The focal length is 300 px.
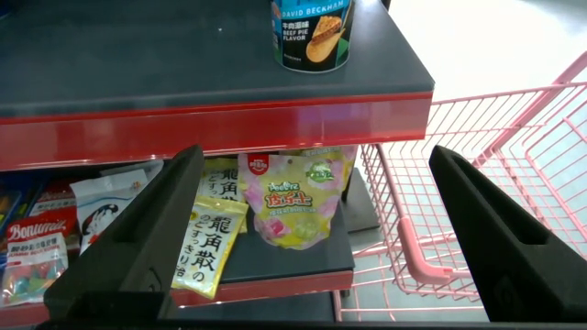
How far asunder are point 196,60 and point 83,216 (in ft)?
1.515

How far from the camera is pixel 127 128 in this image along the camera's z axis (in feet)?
0.755

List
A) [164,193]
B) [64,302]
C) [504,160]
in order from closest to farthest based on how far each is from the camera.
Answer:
[64,302], [164,193], [504,160]

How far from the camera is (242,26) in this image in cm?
30.6

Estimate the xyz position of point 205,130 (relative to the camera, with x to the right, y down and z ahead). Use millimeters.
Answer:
(-67, -27, 236)

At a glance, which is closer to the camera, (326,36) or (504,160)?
(326,36)

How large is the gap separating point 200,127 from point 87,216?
462mm

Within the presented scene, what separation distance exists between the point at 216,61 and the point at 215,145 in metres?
0.077

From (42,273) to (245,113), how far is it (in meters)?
0.534

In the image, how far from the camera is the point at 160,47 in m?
0.279

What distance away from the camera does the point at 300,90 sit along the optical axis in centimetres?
23.3

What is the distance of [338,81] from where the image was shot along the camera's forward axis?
0.776ft

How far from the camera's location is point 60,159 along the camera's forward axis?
234 mm

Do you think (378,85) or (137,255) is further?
(378,85)

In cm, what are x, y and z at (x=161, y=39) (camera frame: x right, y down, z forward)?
(-12.5, -12.1, 28.9)

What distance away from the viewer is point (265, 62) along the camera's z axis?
0.259 meters

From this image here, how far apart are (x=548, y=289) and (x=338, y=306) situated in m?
0.872

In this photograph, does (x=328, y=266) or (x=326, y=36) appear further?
(x=328, y=266)

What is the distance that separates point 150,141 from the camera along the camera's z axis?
236 millimetres

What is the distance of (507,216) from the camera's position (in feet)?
0.290

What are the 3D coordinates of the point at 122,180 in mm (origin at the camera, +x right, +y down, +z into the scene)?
(-338, 31, 601)

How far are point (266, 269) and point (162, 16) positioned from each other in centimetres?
42.9

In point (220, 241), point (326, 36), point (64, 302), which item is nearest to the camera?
point (64, 302)
